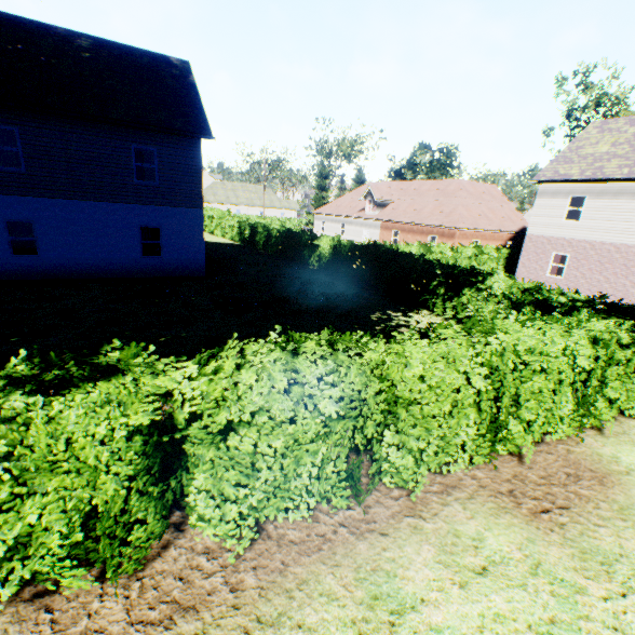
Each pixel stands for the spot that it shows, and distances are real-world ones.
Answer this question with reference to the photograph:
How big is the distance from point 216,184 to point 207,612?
7919 centimetres

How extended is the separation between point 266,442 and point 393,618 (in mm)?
2257

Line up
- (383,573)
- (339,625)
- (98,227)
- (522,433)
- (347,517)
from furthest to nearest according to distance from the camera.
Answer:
1. (98,227)
2. (522,433)
3. (347,517)
4. (383,573)
5. (339,625)

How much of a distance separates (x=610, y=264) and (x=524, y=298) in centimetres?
1383

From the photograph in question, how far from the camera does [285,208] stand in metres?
77.4

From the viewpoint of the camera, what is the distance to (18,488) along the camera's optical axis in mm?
2967

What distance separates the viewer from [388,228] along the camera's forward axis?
3658 centimetres

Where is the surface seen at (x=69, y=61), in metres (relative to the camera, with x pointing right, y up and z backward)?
(-11.34, 11.72, -16.25)

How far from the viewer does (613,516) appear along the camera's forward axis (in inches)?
200

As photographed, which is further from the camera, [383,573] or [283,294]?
[283,294]

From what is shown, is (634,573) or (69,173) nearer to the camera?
(634,573)

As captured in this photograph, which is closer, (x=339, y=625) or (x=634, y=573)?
(x=339, y=625)

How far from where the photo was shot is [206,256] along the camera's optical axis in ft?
84.9

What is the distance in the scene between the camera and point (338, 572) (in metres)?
3.96

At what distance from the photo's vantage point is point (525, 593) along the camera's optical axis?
389 centimetres

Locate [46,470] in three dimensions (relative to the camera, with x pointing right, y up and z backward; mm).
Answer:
(-2443, -1384, -3100)

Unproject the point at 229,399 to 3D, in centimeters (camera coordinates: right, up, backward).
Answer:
(-91, -85, -356)

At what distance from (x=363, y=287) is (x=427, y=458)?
15205mm

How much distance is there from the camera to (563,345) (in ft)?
19.3

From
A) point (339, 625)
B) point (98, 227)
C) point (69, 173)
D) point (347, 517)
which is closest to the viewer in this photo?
point (339, 625)

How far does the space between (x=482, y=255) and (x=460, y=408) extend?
24093 mm

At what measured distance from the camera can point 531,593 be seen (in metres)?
3.90

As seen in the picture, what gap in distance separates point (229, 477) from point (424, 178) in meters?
51.4
